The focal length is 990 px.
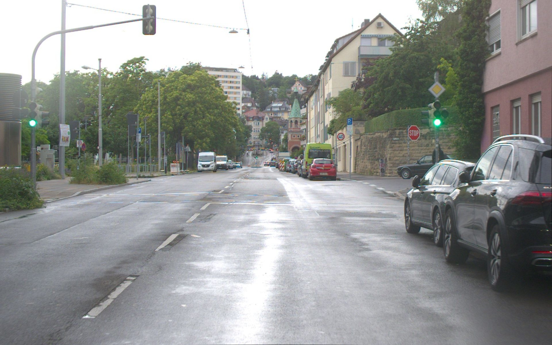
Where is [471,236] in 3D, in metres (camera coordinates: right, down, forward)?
(2.71, 0.93, 13.58)

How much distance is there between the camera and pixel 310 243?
54.6 ft

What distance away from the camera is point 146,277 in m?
11.6

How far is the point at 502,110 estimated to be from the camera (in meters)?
33.5

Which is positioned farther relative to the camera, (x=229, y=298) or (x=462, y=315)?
(x=229, y=298)

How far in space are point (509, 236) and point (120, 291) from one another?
4.26 m

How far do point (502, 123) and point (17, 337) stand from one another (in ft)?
90.3

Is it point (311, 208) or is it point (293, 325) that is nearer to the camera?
point (293, 325)

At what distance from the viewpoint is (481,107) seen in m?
34.5

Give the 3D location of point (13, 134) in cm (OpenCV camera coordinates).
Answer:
(-1329, -175, 5019)

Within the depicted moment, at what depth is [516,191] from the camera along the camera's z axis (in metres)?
10.7

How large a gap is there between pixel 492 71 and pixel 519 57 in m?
3.67

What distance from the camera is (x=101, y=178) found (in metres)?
45.4

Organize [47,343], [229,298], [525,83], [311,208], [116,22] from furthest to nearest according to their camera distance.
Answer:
1. [116,22]
2. [525,83]
3. [311,208]
4. [229,298]
5. [47,343]

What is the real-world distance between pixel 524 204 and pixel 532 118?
19.5 metres

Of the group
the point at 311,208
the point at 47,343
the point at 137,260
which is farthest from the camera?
the point at 311,208

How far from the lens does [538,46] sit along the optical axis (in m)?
28.3

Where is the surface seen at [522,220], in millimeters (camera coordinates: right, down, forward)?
(2662, 543, 10554)

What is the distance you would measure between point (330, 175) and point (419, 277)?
49.8 metres

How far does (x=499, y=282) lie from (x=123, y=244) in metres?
6.88

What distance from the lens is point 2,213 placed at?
24090mm

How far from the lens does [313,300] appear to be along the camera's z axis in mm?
10354
